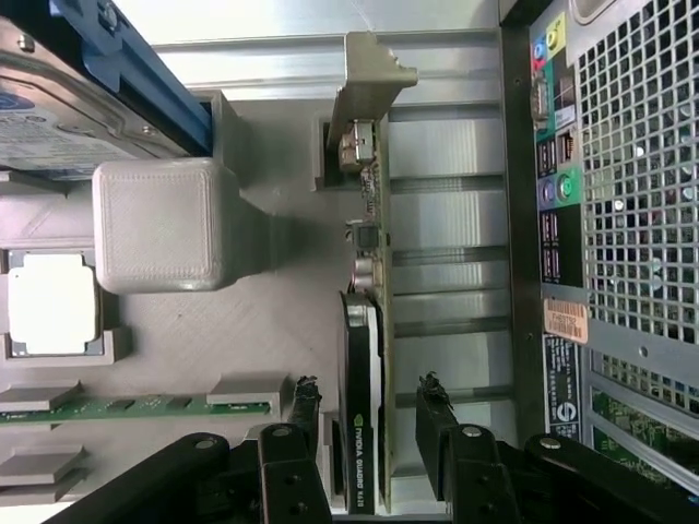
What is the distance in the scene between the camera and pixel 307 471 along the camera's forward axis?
8.6 centimetres

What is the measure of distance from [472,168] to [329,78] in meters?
0.093

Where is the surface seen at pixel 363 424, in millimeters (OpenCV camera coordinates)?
(5, 58, 157)

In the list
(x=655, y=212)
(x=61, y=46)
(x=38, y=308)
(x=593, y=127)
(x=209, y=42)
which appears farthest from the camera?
(x=209, y=42)

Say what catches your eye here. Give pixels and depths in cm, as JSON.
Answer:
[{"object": "gpu", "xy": [363, 361], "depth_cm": 15.6}]

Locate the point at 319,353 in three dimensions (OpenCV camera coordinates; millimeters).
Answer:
(-16, 47, 233)

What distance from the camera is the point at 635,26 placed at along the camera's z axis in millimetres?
147

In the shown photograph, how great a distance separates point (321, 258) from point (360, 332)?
0.272 ft

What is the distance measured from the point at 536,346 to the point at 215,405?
6.56 inches

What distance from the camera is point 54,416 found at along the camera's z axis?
0.665 ft

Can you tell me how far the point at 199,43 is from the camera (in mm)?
231

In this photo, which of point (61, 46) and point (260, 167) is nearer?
point (61, 46)

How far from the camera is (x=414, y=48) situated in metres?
0.235

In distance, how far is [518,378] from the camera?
0.228 metres

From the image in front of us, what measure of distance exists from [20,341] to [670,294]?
0.911 feet

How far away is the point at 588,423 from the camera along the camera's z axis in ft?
0.718

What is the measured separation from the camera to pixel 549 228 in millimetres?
211

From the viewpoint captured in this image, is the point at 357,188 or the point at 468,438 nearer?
the point at 468,438
